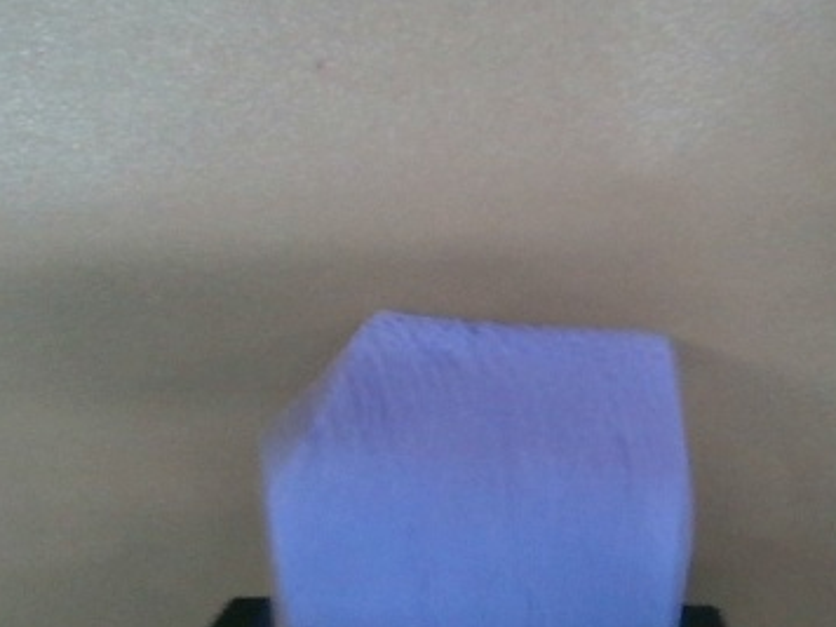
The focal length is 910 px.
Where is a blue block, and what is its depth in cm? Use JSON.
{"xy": [480, 480], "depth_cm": 13.3}
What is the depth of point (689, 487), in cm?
19.5
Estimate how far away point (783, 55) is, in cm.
16.5
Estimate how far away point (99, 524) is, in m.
0.212
